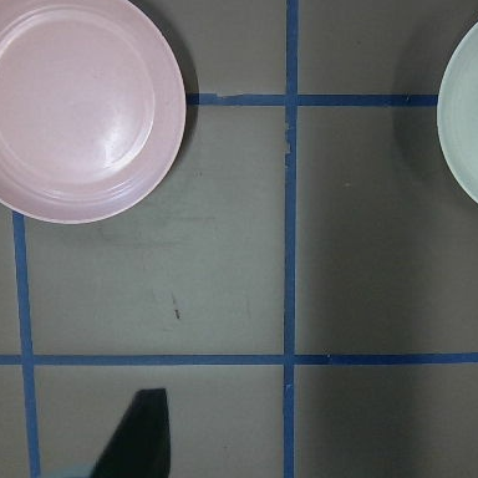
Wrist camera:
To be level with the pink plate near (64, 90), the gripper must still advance 34.7 cm.
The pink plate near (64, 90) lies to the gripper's left.
